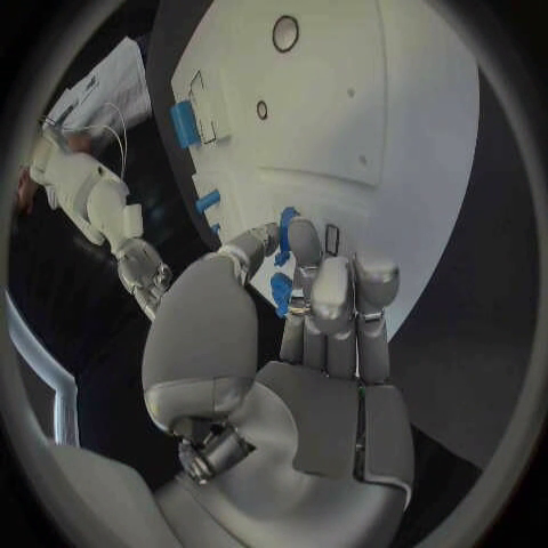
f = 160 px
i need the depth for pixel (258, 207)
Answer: approx. 169 mm
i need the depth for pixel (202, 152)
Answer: approx. 198 mm
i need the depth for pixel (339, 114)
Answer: approx. 65 mm
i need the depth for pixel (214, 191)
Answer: approx. 199 mm
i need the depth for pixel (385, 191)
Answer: approx. 74 mm
